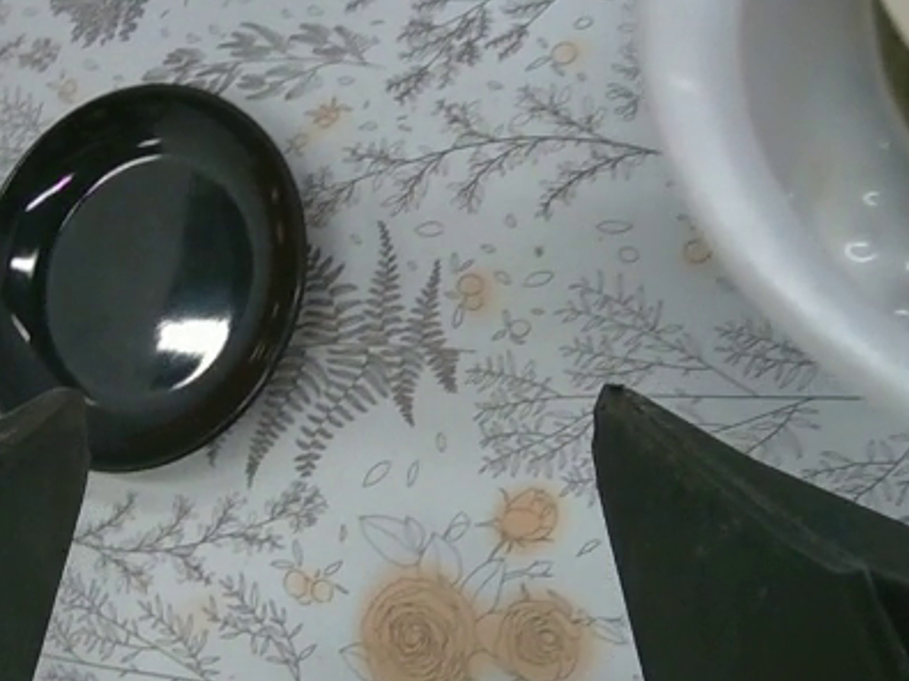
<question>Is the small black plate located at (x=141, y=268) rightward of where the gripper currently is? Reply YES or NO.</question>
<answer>NO</answer>
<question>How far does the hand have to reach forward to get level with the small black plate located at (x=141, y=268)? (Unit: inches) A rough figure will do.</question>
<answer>6 inches</answer>
